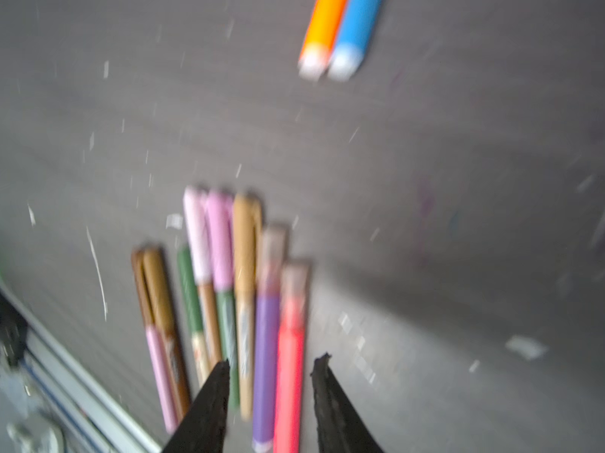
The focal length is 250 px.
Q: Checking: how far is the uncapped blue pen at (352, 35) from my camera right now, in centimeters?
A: 12.6 centimeters
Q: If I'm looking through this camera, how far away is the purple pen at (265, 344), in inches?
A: 6.0 inches
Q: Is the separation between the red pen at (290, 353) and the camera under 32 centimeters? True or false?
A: true
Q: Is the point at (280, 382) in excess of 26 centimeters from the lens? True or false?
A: false
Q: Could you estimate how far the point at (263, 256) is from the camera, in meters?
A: 0.150 meters
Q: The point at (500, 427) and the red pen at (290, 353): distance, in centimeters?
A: 10.4 centimeters
